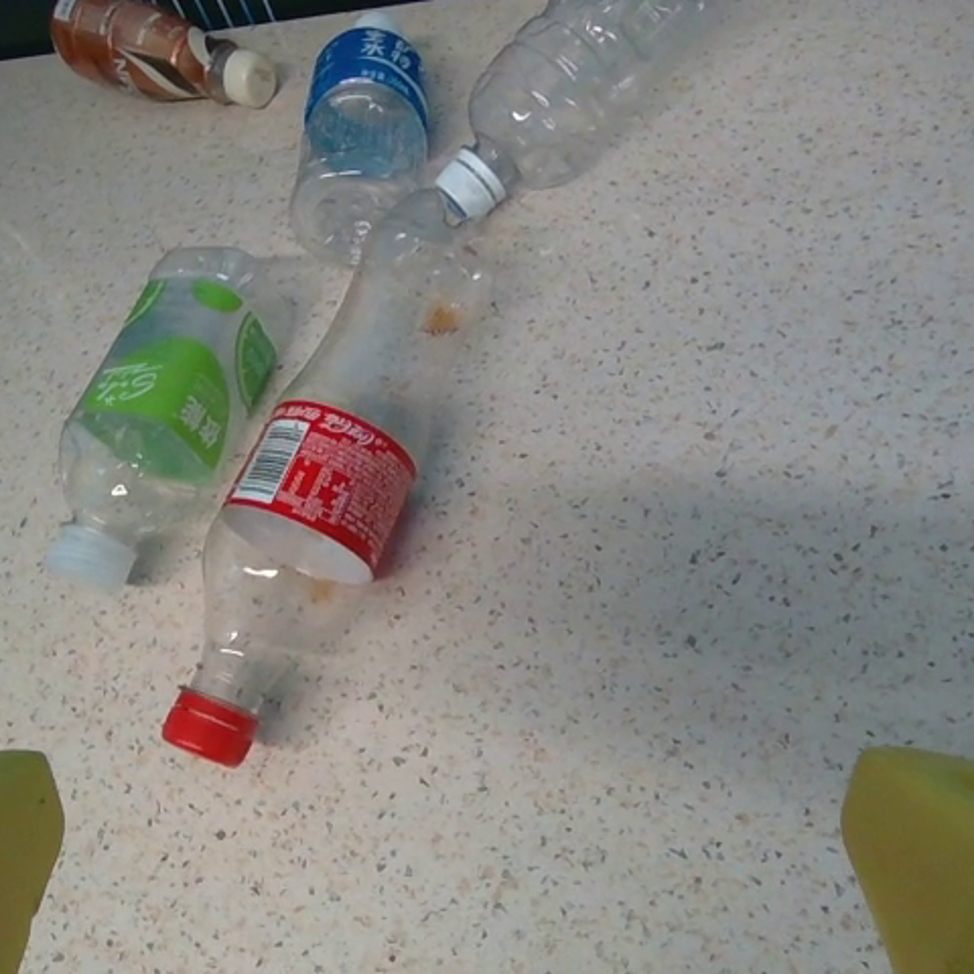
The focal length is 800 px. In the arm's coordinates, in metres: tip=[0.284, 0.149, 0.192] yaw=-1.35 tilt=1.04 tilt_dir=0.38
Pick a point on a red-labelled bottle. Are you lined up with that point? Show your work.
Red-labelled bottle: at (317, 518)
Going straight down, the gripper lands at: (605, 912)
Error right in the picture ~ -0.079 m
Error up in the picture ~ 0.119 m
Picture right, in the arm's axes = (cos(yaw), sin(yaw)) = (cos(-1.35), sin(-1.35)) = (0.219, -0.976)
Picture up, in the arm's axes = (-sin(yaw), cos(yaw)) = (0.976, 0.219)
Move = error right * picture right + error up * picture up = -0.079 * (0.219, -0.976) + 0.119 * (0.976, 0.219) = (0.099, 0.103) m
Goal = tip + move = (0.284, 0.149) + (0.099, 0.103) = (0.383, 0.252) m
Distance to move = sqrt(0.099**2 + 0.103**2) = 0.143 m
Lined up (within 0.02 m)? 0.143 >= 0.02, so no
